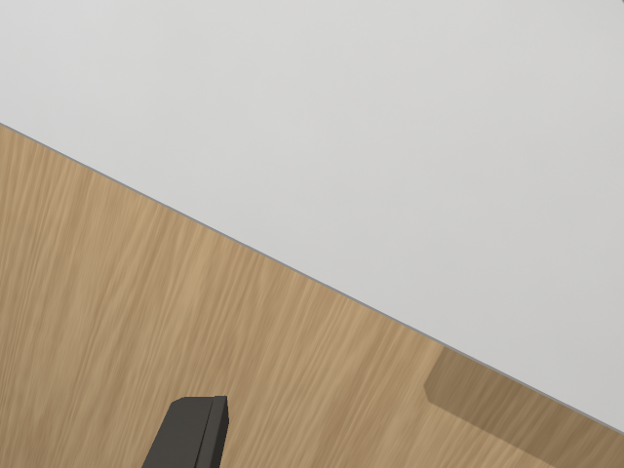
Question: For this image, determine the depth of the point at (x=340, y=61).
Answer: ~20.9 cm.

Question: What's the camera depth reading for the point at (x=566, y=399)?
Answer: ~21.3 cm.

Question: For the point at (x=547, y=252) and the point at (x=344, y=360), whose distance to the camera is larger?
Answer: The point at (x=344, y=360).

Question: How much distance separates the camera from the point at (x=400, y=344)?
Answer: ~95.1 cm.

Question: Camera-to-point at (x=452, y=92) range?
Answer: ~20.0 cm.

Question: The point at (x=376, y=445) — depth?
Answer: ~100.8 cm.

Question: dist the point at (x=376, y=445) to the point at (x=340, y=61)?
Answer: ~91.9 cm.

